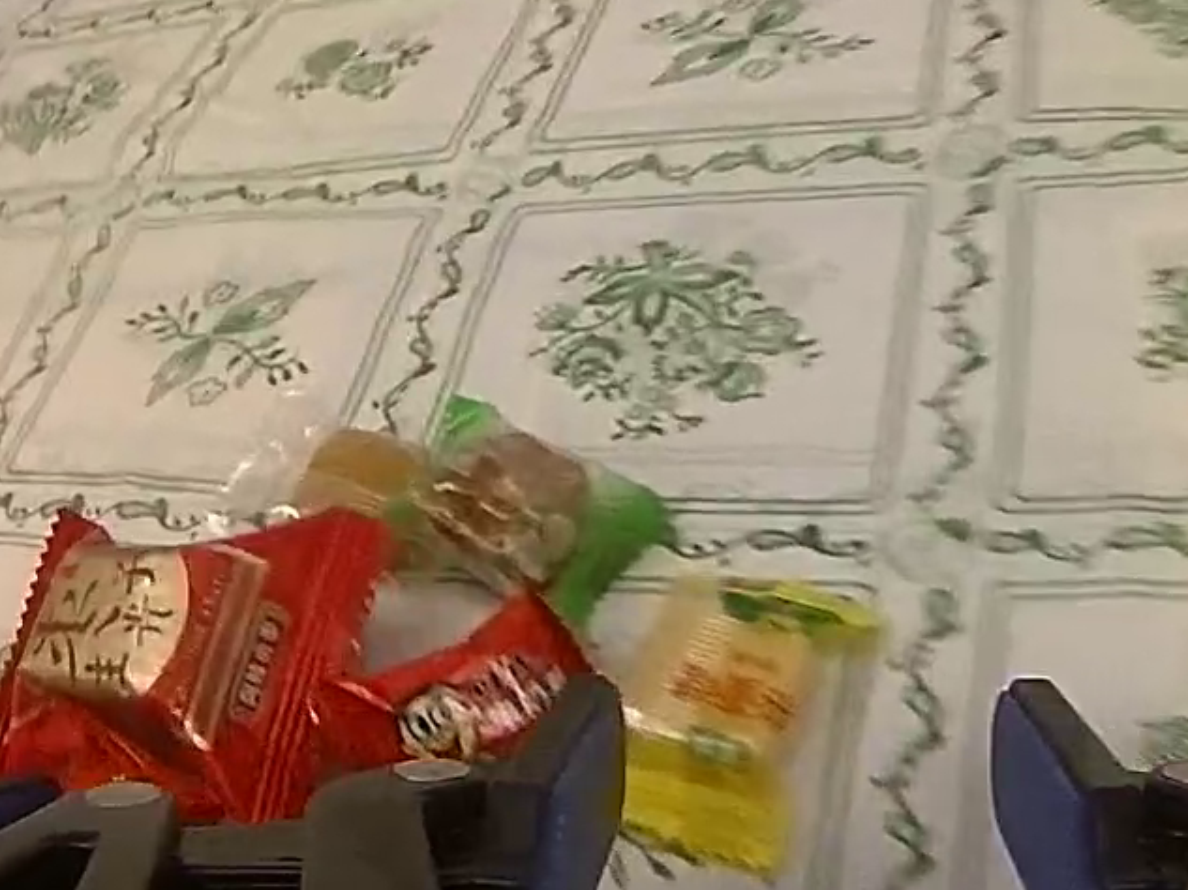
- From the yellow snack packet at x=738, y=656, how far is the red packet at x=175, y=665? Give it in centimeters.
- Straight line: 7.9 centimeters.
